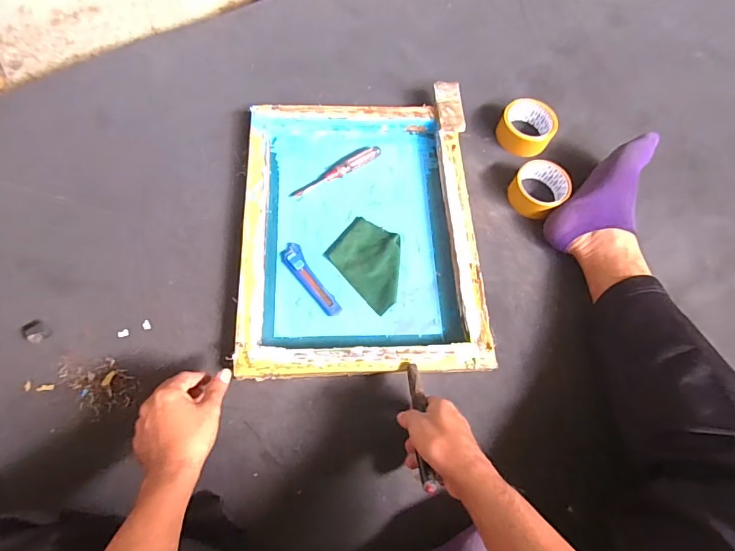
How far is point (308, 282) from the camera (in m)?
0.680
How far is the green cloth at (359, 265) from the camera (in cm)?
70.4
